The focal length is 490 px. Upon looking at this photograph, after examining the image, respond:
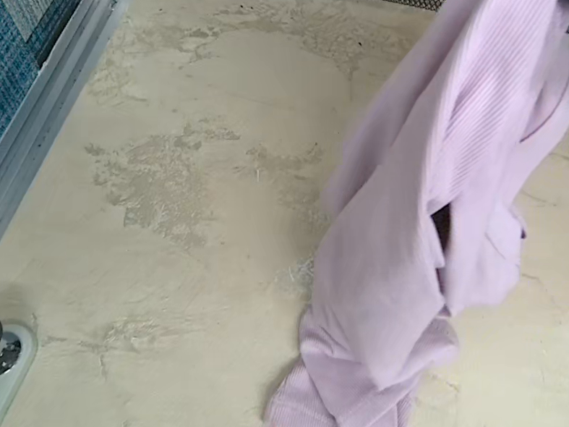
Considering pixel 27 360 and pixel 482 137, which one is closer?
pixel 482 137

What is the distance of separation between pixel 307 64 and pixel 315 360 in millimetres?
292

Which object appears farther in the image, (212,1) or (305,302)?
(212,1)

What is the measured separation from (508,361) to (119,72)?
442 millimetres

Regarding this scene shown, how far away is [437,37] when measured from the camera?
18.2cm

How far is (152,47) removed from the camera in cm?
53.1

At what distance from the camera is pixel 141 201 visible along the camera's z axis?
44.7cm

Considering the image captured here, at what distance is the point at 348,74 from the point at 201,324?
28.0 cm

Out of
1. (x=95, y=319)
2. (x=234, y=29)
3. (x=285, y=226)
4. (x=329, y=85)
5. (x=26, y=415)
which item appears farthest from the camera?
(x=234, y=29)

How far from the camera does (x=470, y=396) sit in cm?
36.2

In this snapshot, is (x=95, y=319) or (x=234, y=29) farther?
(x=234, y=29)

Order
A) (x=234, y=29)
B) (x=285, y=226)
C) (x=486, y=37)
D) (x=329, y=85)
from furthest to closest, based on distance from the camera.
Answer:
(x=234, y=29)
(x=329, y=85)
(x=285, y=226)
(x=486, y=37)

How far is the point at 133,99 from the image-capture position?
498 mm

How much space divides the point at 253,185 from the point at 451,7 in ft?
0.965

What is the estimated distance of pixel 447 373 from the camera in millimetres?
371

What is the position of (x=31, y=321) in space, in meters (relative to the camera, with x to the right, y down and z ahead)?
(-0.182, 0.074, 0.403)

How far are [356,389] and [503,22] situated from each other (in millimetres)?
265

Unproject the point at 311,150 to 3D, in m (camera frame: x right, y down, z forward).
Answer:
(0.029, -0.058, 0.468)

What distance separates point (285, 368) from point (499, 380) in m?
0.168

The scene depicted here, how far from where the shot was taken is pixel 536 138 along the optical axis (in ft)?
0.632

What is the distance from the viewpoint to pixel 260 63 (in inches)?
20.42

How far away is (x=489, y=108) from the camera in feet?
0.538

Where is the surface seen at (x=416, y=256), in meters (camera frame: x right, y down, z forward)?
(0.054, 0.016, 0.191)
